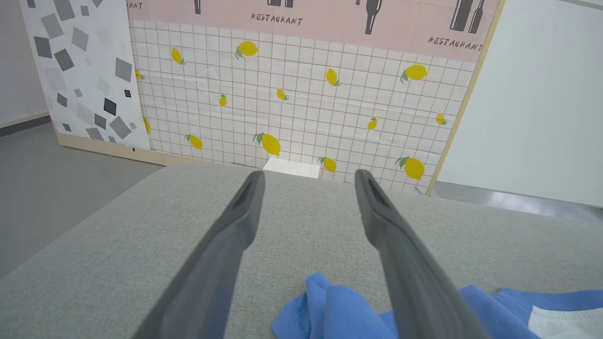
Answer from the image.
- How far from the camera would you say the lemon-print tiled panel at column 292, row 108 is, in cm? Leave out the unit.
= 89.2
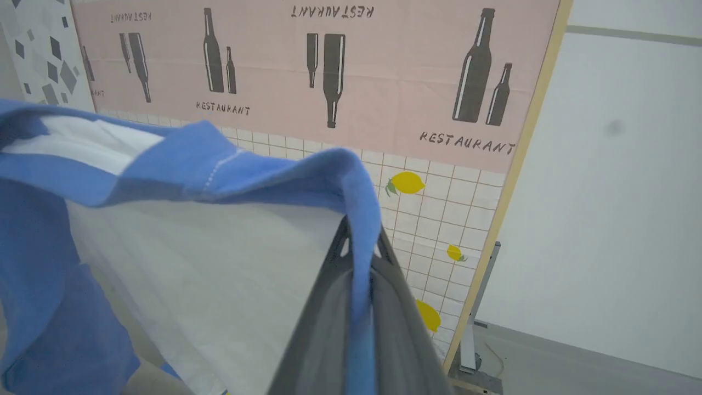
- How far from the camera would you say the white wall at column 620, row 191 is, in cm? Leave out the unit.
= 61.3
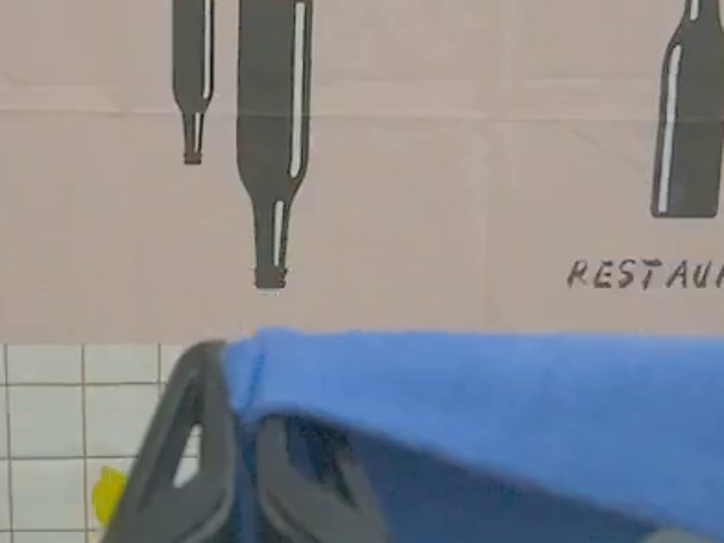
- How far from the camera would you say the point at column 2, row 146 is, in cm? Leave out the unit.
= 53.0
